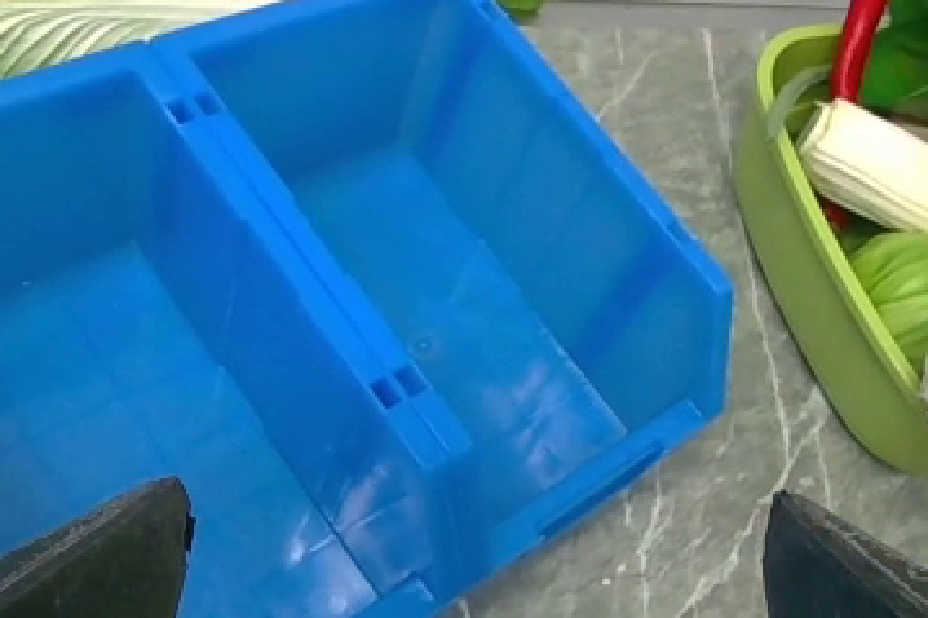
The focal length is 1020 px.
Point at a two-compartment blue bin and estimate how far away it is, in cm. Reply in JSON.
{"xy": [314, 257], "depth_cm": 36.5}
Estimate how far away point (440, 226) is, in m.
0.526
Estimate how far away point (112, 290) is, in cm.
45.2
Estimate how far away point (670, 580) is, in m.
0.477
